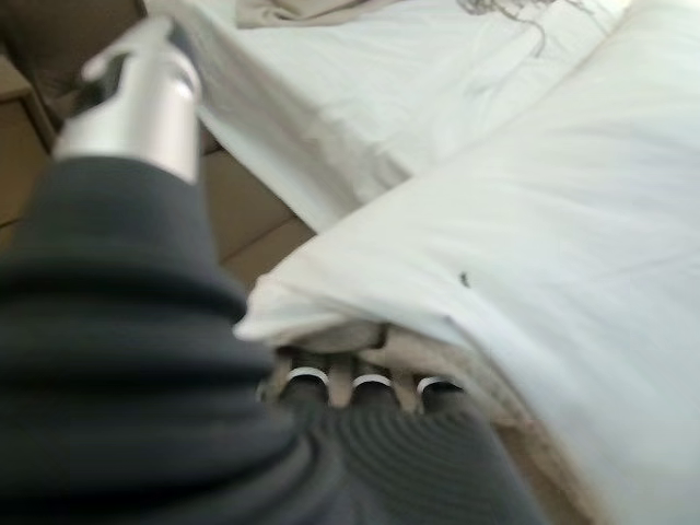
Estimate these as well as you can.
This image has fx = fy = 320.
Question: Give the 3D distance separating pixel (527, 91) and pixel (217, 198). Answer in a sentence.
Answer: I get 44.6 centimetres.

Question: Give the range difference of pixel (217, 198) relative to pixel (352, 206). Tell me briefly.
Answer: 7.7 centimetres farther.

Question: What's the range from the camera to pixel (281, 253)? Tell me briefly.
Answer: 46.7 centimetres, roughly.

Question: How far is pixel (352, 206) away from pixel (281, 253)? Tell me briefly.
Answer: Close to 12.2 centimetres.

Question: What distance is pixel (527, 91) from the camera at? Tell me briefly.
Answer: Maybe 41.5 centimetres.

